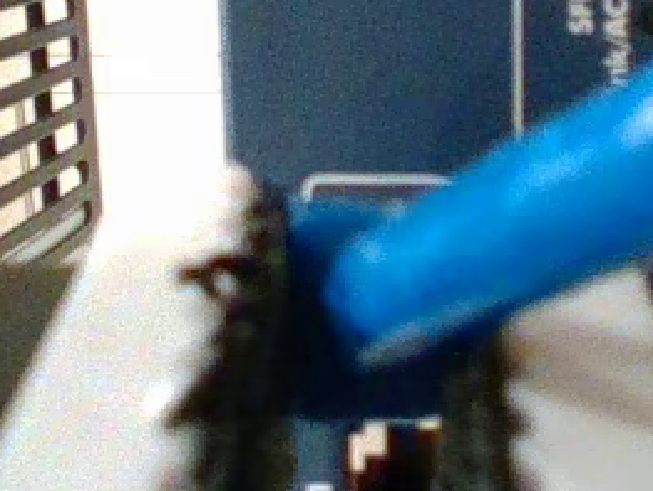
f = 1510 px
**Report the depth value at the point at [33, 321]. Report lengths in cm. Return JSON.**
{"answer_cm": 8.6}

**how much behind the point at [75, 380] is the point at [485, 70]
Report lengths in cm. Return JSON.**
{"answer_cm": 3.2}

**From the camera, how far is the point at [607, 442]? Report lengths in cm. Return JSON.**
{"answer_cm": 7.4}

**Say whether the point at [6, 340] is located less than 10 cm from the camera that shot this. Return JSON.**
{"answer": true}

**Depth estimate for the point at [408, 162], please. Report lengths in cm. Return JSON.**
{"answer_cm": 11.5}

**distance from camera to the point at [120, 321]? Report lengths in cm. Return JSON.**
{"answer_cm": 8.5}

